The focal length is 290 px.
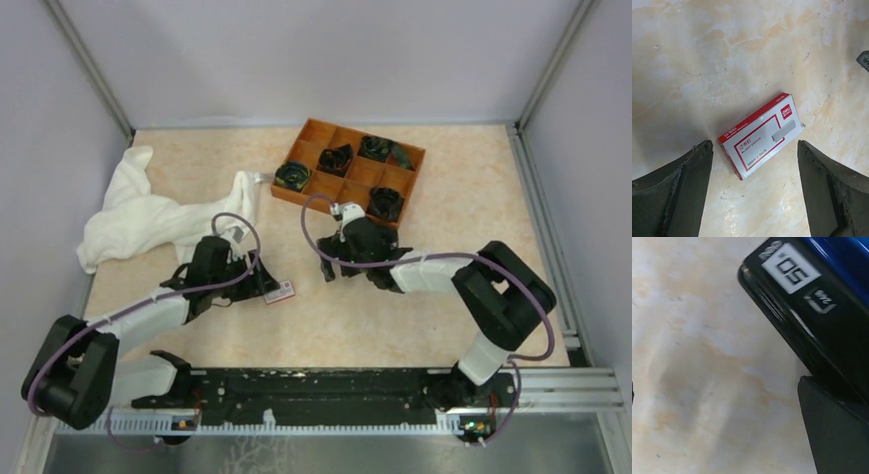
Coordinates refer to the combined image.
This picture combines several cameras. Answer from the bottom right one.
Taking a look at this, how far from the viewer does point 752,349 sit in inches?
6.23

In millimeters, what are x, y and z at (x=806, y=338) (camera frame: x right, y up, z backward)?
(22, 7, -115)

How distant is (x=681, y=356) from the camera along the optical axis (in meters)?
0.162

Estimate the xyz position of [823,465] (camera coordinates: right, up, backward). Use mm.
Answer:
(29, -44, -120)

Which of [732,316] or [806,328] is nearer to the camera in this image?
[806,328]

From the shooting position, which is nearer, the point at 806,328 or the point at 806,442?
the point at 806,328

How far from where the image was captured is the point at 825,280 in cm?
11.2

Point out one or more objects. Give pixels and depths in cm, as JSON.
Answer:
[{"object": "black stapler", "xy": [840, 341], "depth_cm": 11.0}]

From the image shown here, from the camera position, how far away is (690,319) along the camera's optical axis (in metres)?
0.159

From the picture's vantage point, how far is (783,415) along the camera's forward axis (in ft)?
0.527

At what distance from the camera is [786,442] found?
6.37 inches

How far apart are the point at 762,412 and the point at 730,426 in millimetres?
20

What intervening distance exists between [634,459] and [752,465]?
0.072 meters

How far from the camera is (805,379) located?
0.144 m

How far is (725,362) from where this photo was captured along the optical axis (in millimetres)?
160

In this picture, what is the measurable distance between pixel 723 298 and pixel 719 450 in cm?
8.7

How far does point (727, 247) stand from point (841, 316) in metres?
0.078

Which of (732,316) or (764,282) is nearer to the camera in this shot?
(764,282)
